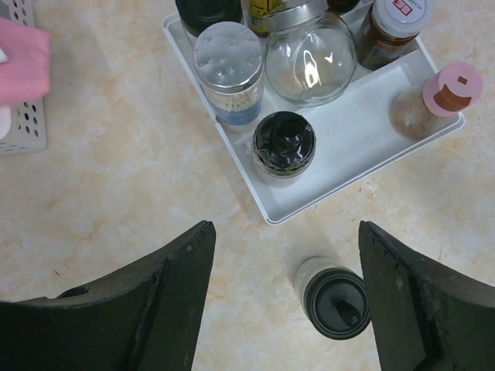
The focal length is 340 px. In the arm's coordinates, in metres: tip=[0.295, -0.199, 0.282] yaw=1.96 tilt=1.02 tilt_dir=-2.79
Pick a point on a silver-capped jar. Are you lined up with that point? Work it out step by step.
Silver-capped jar: pixel (228, 61)
Spot straight below the gripper: (271, 232)
Error right in the image ≈ -0.040 m
Error up in the image ≈ 0.135 m
Image right, in the arm's axes = (cos(yaw), sin(yaw)) = (cos(1.96), sin(1.96)) = (-0.379, 0.925)
Image up, in the arm's axes = (-sin(yaw), cos(yaw)) = (-0.925, -0.379)
Move = error right * image right + error up * image up = -0.040 * (-0.379, 0.925) + 0.135 * (-0.925, -0.379) = (-0.110, -0.088) m
New position = tip + move = (0.295, -0.199) + (-0.110, -0.088) = (0.185, -0.287) m
Length of the move = sqrt((-0.110)^2 + (-0.088)^2) = 0.141 m
Lined up (within 0.02 m)? 0.141 >= 0.02, so no
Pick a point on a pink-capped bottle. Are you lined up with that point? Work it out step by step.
Pink-capped bottle: pixel (431, 102)
Spot straight below the gripper: (271, 232)
Error right in the image ≈ 0.164 m
Error up in the image ≈ 0.135 m
Image right, in the arm's axes = (cos(yaw), sin(yaw)) = (cos(1.96), sin(1.96)) = (-0.379, 0.925)
Image up, in the arm's axes = (-sin(yaw), cos(yaw)) = (-0.925, -0.379)
Move = error right * image right + error up * image up = 0.164 * (-0.379, 0.925) + 0.135 * (-0.925, -0.379) = (-0.187, 0.101) m
New position = tip + move = (0.295, -0.199) + (-0.187, 0.101) = (0.108, -0.098) m
Length of the move = sqrt((-0.187)^2 + 0.101^2) = 0.213 m
Lined up (within 0.02 m)? 0.213 >= 0.02, so no
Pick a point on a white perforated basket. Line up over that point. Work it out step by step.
White perforated basket: pixel (10, 134)
Spot straight below the gripper: (271, 232)
Error right in the image ≈ -0.262 m
Error up in the image ≈ 0.093 m
Image right, in the arm's axes = (cos(yaw), sin(yaw)) = (cos(1.96), sin(1.96)) = (-0.379, 0.925)
Image up, in the arm's axes = (-sin(yaw), cos(yaw)) = (-0.925, -0.379)
Move = error right * image right + error up * image up = -0.262 * (-0.379, 0.925) + 0.093 * (-0.925, -0.379) = (0.013, -0.278) m
New position = tip + move = (0.295, -0.199) + (0.013, -0.278) = (0.308, -0.477) m
Length of the move = sqrt(0.013^2 + (-0.278)^2) = 0.278 m
Already lined up (within 0.02 m)? 0.278 >= 0.02, so no
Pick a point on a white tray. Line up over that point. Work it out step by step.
White tray: pixel (360, 144)
Spot straight below the gripper: (271, 232)
Error right in the image ≈ 0.114 m
Error up in the image ≈ 0.111 m
Image right, in the arm's axes = (cos(yaw), sin(yaw)) = (cos(1.96), sin(1.96)) = (-0.379, 0.925)
Image up, in the arm's axes = (-sin(yaw), cos(yaw)) = (-0.925, -0.379)
Move = error right * image right + error up * image up = 0.114 * (-0.379, 0.925) + 0.111 * (-0.925, -0.379) = (-0.146, 0.063) m
New position = tip + move = (0.295, -0.199) + (-0.146, 0.063) = (0.149, -0.136) m
Length of the move = sqrt((-0.146)^2 + 0.063^2) = 0.159 m
Already lined up (within 0.02 m)? 0.159 >= 0.02, so no
